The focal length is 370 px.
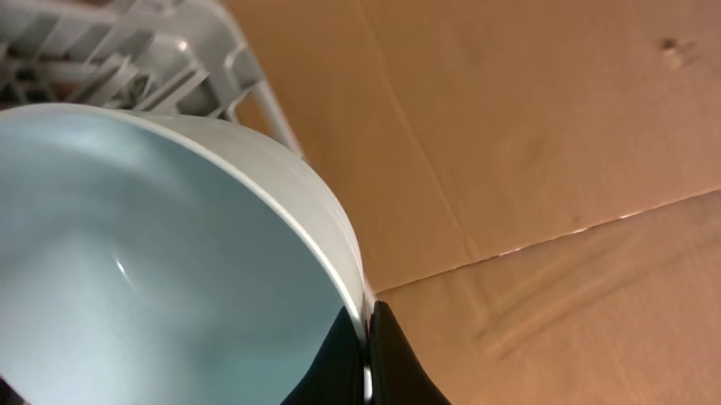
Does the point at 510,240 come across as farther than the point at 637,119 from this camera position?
Yes

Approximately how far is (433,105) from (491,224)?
0.12 m

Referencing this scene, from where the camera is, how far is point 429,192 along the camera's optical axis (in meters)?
0.35

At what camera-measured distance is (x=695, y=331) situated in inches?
12.08

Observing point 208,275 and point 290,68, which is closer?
point 208,275

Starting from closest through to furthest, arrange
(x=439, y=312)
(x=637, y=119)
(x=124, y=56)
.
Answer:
1. (x=124, y=56)
2. (x=637, y=119)
3. (x=439, y=312)

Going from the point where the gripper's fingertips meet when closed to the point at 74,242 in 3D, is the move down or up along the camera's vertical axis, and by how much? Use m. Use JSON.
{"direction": "up", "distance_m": 0.021}

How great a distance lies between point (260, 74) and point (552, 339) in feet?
1.18

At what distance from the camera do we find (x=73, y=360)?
119 millimetres

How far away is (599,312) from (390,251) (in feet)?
0.66

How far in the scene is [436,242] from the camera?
14.39 inches

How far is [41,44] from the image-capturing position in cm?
21.8

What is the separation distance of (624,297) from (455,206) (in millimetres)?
166

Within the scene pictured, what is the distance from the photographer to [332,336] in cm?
7.5

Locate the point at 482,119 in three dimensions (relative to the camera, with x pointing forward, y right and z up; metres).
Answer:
(0.321, 0.111, 0.071)

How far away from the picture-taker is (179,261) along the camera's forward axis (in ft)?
0.43

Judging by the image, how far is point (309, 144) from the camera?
0.38m

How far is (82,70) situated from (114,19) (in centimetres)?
4.4

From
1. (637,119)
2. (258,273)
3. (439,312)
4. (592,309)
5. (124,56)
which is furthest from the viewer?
(439,312)

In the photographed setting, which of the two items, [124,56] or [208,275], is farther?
[124,56]

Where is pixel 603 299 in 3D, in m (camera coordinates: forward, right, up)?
(0.326, 0.221, -0.089)

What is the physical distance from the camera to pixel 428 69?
32.6cm

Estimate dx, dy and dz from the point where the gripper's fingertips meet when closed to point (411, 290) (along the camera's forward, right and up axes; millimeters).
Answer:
(294, 59, -61)

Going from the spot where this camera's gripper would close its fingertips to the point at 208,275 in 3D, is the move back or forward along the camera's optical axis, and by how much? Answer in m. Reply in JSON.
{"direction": "forward", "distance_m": 0.038}

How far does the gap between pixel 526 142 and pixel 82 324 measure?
319 millimetres

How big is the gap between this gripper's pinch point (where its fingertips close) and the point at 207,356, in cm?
7.1

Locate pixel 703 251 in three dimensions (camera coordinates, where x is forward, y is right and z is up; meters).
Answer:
(0.290, 0.277, -0.041)
